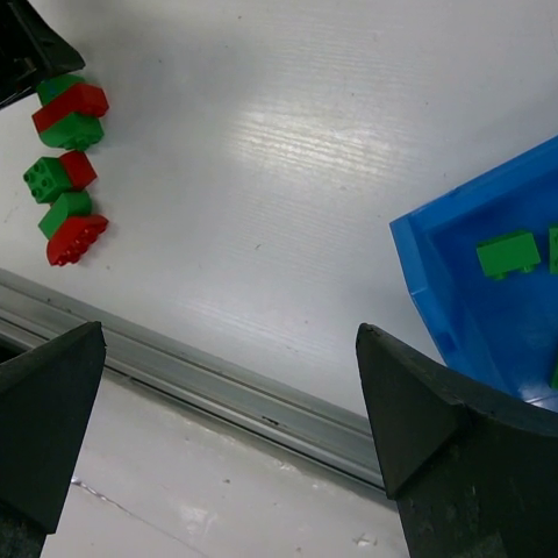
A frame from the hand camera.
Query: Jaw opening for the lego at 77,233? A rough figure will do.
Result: 3 cm
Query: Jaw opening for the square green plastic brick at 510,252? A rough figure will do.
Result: 2 cm
